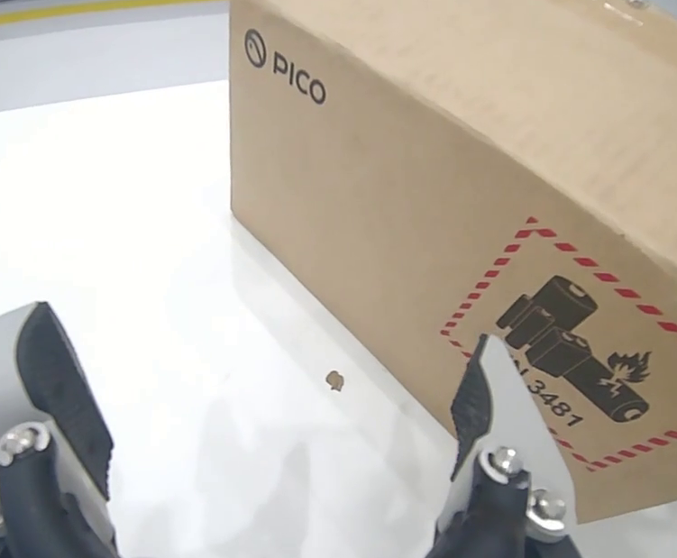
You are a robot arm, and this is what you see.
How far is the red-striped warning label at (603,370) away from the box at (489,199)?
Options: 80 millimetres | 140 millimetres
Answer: 80 millimetres
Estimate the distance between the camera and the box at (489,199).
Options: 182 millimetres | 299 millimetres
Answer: 182 millimetres
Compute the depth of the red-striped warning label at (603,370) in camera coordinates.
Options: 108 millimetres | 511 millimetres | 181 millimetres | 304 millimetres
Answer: 181 millimetres
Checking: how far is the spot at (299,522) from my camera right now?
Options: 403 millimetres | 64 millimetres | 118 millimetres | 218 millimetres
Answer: 218 millimetres
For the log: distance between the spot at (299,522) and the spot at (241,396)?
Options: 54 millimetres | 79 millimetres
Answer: 79 millimetres
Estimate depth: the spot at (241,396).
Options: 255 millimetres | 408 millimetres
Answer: 255 millimetres
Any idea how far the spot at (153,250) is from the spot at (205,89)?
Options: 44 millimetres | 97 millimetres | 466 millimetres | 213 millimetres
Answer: 213 millimetres
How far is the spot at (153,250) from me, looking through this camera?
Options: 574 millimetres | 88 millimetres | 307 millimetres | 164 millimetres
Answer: 307 millimetres
